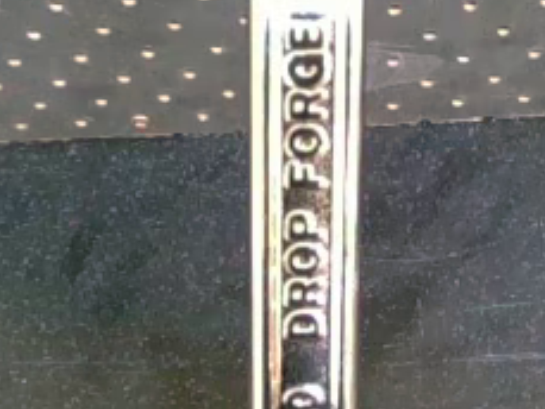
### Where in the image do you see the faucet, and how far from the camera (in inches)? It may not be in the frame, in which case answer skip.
skip

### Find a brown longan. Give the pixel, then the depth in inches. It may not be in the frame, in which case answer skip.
skip

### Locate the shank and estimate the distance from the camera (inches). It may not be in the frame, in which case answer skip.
column 310, row 129, 3.1 inches

